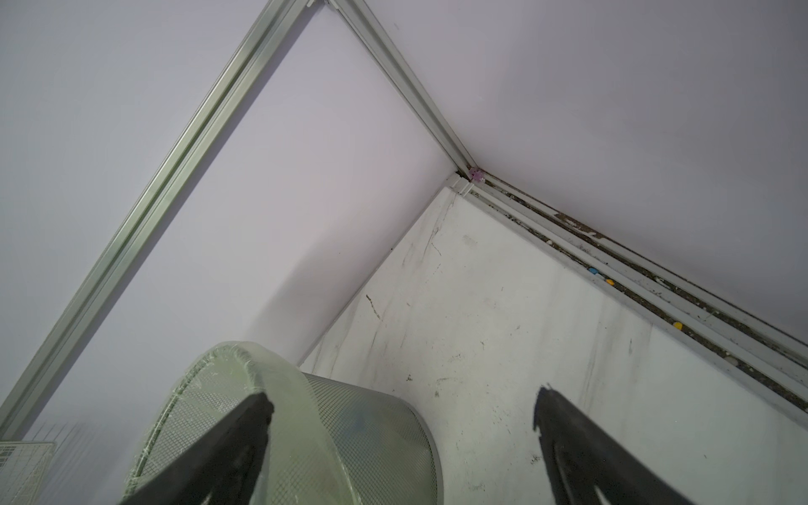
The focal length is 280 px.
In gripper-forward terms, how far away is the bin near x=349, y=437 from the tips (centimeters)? In the pointing direction, the distance still to close between the jaws and the bin near x=349, y=437 is 11.2 cm.
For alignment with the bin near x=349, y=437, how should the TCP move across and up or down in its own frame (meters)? To line the gripper up with the bin near x=349, y=437 in its own frame, it should move 0.051 m left and 0.201 m down.
